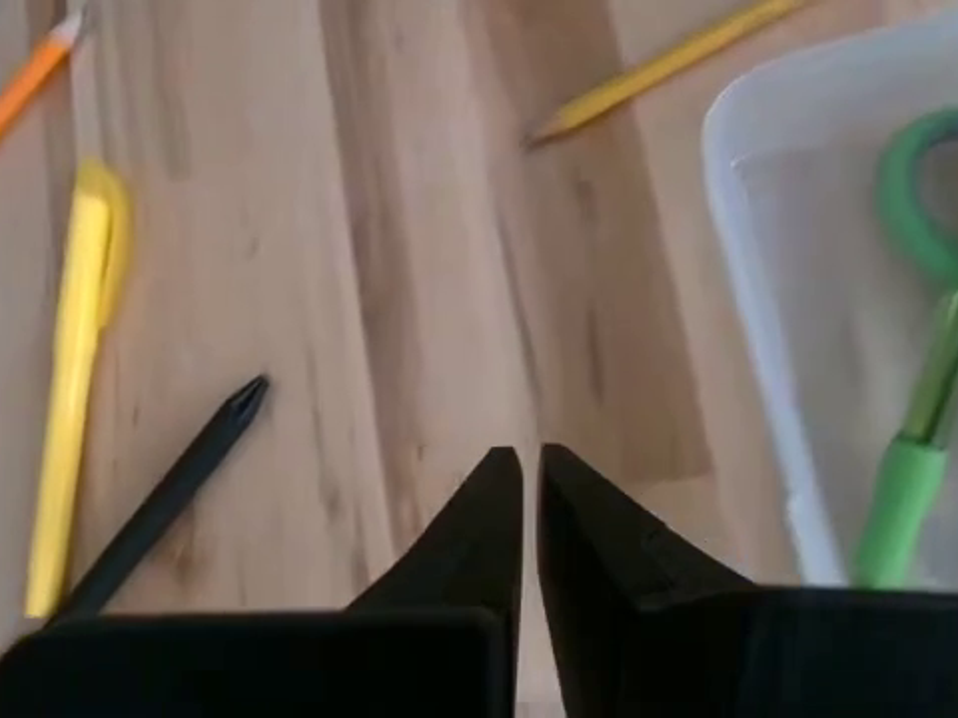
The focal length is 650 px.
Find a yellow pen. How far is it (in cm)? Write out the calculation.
Position in the image: (96, 258)
Edge pixels: (45, 617), (108, 170)
Apparent size = sqrt((108 - 45)^2 + (617 - 170)^2) = 451 px
Real size: about 13.4 cm
Depth = focal length * real size / apparent size = 650 * 13.4 / 451 = 19.3 cm
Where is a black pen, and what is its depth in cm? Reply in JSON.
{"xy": [154, 517], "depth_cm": 18.1}
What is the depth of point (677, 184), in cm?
17.9
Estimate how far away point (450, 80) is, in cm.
19.4
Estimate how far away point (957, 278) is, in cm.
15.2
